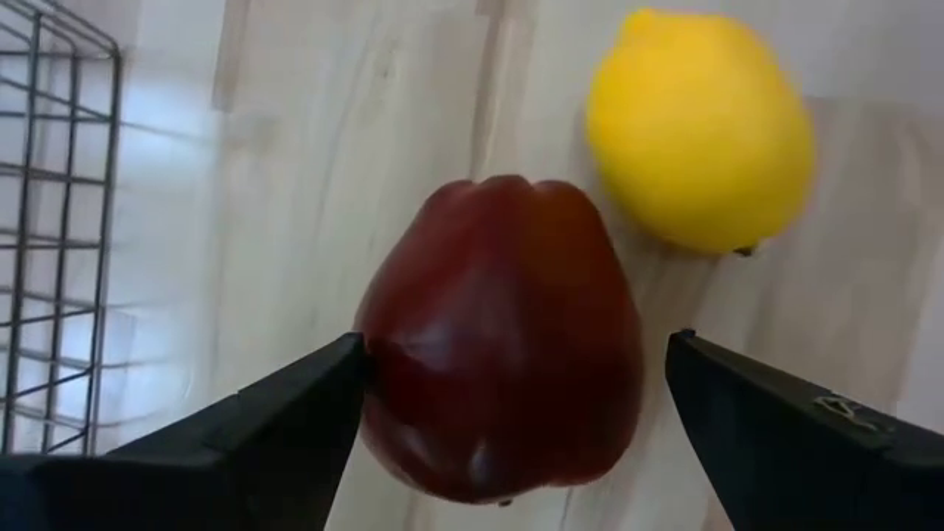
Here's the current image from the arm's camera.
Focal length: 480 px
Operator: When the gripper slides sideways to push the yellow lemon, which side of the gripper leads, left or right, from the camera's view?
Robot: right
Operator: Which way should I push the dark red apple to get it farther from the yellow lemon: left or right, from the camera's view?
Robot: left
